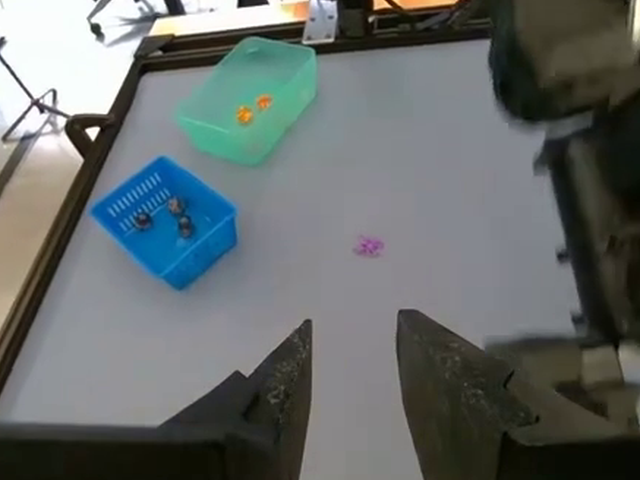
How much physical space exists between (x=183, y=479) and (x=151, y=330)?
502 mm

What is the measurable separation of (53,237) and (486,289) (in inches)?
20.33

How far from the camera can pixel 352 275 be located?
1.659 ft

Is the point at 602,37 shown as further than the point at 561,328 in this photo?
No

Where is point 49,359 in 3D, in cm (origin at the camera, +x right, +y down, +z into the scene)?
(-29.4, 13.0, 49.7)

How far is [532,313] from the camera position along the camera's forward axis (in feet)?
1.485

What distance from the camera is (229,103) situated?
707 millimetres

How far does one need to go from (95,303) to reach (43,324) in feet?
0.210

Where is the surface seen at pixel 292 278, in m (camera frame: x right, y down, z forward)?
(-0.031, 0.042, 0.514)

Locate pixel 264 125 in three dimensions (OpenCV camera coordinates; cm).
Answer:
(-7.2, -14.7, 60.8)

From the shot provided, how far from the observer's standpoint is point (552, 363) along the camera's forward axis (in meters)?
0.245

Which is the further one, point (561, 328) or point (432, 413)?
point (561, 328)

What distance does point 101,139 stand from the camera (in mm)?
685

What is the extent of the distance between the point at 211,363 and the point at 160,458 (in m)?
0.457

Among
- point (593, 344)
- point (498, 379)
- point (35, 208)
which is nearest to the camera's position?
point (498, 379)

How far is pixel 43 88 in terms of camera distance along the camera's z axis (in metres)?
2.446

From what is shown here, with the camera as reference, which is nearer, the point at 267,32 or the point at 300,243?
the point at 300,243

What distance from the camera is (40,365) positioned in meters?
0.494

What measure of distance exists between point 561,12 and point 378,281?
31.8cm

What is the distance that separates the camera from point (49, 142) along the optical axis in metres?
2.157

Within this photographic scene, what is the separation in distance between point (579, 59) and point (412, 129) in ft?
1.314

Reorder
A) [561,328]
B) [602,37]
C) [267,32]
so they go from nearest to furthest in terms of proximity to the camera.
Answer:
[602,37]
[561,328]
[267,32]

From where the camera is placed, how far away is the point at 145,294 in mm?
528
